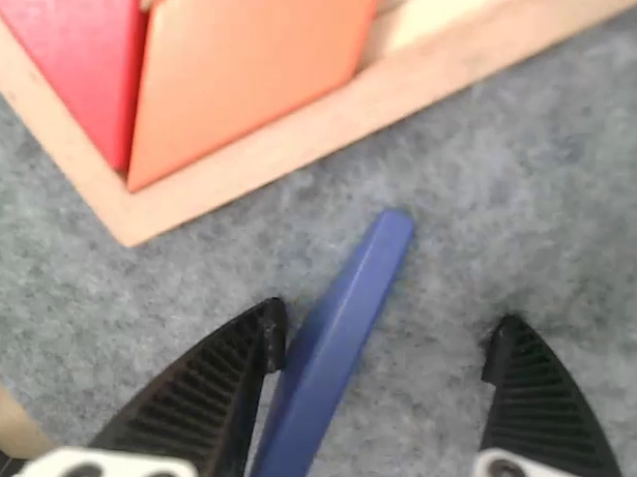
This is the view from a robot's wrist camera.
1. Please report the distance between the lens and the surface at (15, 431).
5.8 in.
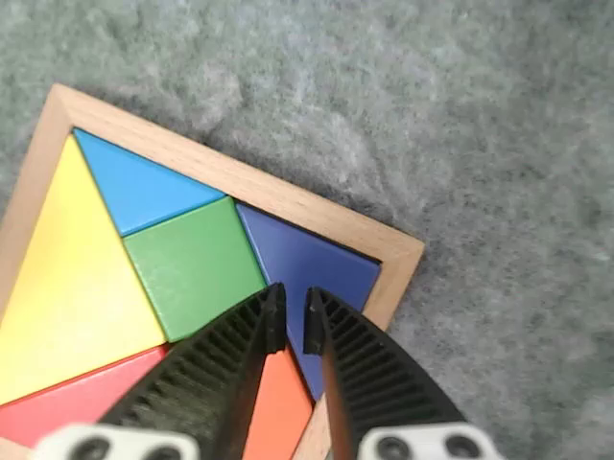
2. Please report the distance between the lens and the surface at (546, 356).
5.8 in.
